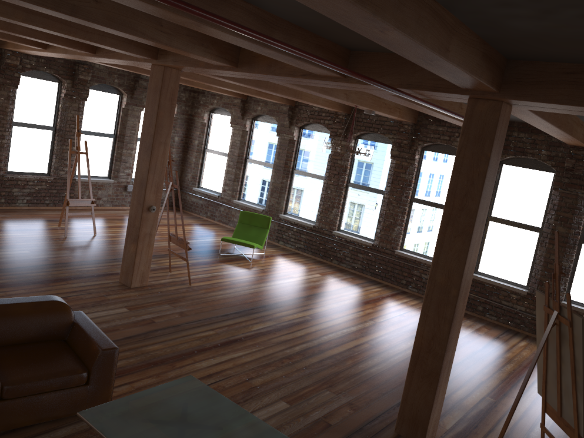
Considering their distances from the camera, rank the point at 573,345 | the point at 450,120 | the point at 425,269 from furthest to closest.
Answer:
the point at 425,269
the point at 450,120
the point at 573,345

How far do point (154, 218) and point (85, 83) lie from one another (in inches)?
206

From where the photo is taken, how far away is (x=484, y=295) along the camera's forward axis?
9.07 meters

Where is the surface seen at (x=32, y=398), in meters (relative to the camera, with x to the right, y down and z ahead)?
(-1.91, 1.32, 3.88)

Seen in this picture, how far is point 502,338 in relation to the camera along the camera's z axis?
824 centimetres

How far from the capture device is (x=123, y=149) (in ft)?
40.1

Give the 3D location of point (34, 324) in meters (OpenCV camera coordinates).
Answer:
(-2.13, 0.87, 4.34)

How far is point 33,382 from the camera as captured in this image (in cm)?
385

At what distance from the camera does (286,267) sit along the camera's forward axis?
32.8ft

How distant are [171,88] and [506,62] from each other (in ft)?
14.6

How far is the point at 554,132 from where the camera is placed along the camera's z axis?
21.4 ft

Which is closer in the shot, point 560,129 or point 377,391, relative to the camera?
point 377,391

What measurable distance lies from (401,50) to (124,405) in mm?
2884

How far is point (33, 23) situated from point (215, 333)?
157 inches

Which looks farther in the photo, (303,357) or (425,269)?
(425,269)

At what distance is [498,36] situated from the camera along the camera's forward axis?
3.45m

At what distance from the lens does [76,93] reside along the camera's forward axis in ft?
35.8

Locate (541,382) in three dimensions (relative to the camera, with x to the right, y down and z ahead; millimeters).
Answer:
(2198, 1436, 4676)

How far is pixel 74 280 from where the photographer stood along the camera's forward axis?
23.6 ft

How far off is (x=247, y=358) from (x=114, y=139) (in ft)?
26.4

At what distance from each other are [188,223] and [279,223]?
225cm

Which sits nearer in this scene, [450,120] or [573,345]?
[573,345]

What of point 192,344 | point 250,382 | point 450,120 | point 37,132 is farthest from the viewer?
point 37,132
